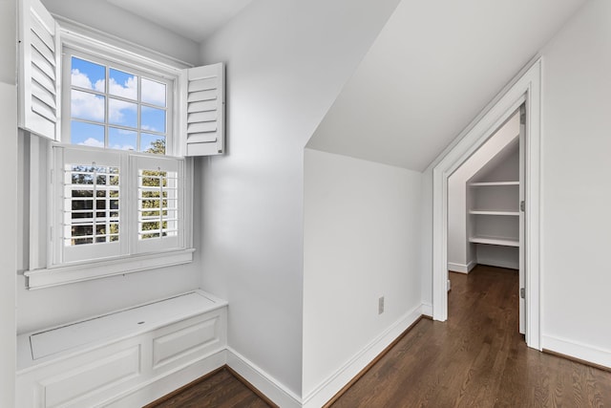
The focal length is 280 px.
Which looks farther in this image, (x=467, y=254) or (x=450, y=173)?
(x=467, y=254)

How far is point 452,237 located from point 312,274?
362 centimetres

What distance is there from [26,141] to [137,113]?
0.69 m

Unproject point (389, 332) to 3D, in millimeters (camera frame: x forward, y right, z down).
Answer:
(2271, 681, 1051)

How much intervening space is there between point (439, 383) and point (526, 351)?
92 cm

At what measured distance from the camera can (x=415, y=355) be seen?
2.14m

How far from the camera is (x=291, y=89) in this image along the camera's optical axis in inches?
62.8

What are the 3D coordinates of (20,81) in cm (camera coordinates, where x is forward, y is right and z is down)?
(131, -134, -58)

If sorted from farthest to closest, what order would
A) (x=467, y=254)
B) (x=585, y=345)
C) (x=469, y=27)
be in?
1. (x=467, y=254)
2. (x=585, y=345)
3. (x=469, y=27)

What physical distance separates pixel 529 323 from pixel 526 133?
1538 millimetres

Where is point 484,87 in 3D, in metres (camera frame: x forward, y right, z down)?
(2.10, 1.35, -0.88)

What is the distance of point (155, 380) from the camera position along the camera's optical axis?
169 centimetres

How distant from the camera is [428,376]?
6.20 ft

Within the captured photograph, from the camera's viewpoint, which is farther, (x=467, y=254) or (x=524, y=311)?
(x=467, y=254)

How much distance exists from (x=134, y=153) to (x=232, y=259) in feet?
3.43

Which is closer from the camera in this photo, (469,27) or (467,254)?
(469,27)

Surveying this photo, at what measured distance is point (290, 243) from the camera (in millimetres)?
1600

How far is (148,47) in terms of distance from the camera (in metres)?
2.05

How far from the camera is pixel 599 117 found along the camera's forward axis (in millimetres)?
2000

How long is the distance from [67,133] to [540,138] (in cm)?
339

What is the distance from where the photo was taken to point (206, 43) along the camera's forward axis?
2277 millimetres

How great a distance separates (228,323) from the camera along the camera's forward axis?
6.73 feet

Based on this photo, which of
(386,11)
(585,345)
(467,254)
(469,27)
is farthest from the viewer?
(467,254)
